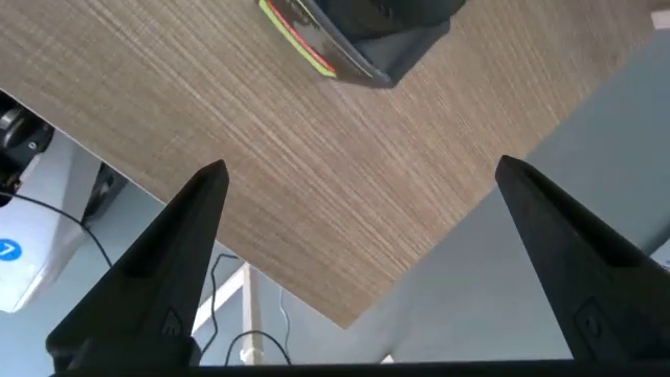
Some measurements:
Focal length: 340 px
[request] Range to pixel (35, 239)? (Unit: centimetres)
[reply] 65.2 centimeters
[request] How far into the scene is pixel (632, 260), counting from the camera? (Unit: centimetres)
[reply] 7.7 centimeters
[request] From the camera, how far is pixel (484, 220)? (Unit: centimetres)
[reply] 129.1 centimeters
[request] Which is closest to the camera between pixel (615, 275) and pixel (500, 149)?
[reply] pixel (615, 275)
[request] Depth estimate for pixel (322, 192), please. (Unit: centimetres)
[reply] 23.5 centimeters
[request] What's the camera depth reading for pixel (217, 310)? (Unit: centimetres)
[reply] 114.9 centimeters
